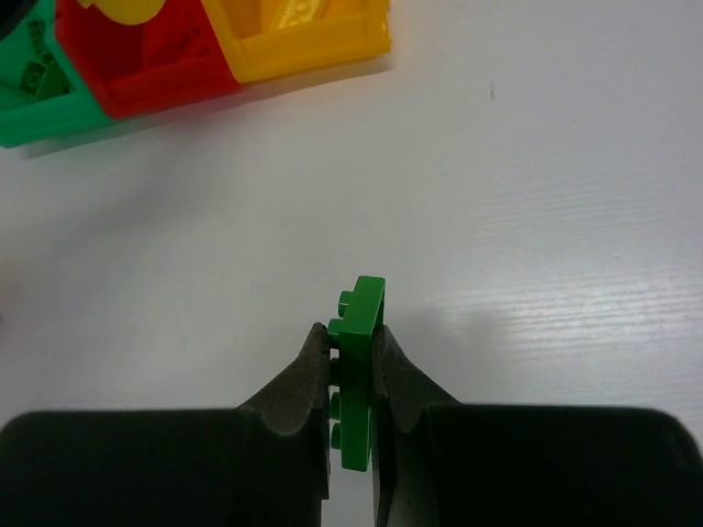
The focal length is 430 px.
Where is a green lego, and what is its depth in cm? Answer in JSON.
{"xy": [359, 304], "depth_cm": 14.3}
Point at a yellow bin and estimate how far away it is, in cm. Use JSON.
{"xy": [269, 38], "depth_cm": 30.4}
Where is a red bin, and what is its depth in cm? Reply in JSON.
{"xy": [155, 57], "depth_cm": 38.5}
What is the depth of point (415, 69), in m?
0.322
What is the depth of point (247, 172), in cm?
34.8
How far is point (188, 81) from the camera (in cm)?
33.4
